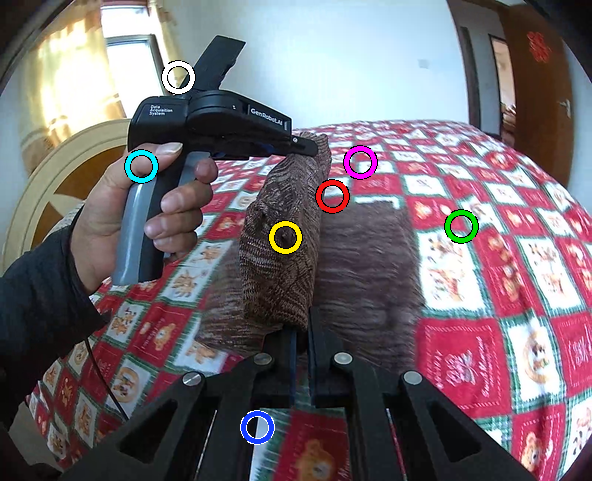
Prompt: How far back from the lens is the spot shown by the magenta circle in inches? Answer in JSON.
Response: {"estimate_in": 20.1}

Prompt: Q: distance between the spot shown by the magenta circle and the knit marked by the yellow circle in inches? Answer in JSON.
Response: {"estimate_in": 18.3}

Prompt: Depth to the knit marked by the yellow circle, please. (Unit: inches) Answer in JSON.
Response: {"estimate_in": 5.2}

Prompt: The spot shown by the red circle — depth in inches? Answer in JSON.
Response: {"estimate_in": 16.0}

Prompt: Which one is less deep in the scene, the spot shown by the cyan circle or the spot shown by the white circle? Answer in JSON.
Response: {"estimate": "spot shown by the cyan circle"}

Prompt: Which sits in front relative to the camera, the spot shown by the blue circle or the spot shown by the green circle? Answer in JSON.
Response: {"estimate": "spot shown by the blue circle"}

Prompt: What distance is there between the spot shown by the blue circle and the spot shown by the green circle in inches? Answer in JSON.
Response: {"estimate_in": 13.9}

